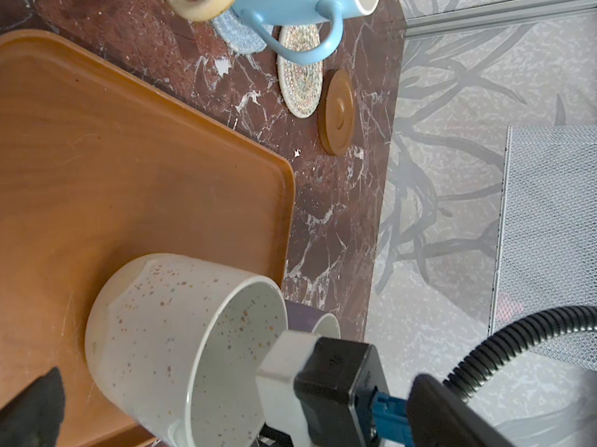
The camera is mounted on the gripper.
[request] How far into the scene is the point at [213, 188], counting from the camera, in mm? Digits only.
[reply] 291
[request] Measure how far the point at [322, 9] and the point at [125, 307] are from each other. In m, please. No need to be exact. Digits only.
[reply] 0.22
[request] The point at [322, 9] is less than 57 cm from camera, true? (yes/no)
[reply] Yes.
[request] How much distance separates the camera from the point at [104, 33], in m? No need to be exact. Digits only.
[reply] 0.19
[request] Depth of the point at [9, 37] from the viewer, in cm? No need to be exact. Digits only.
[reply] 13
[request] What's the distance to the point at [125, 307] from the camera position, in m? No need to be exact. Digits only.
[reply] 0.18
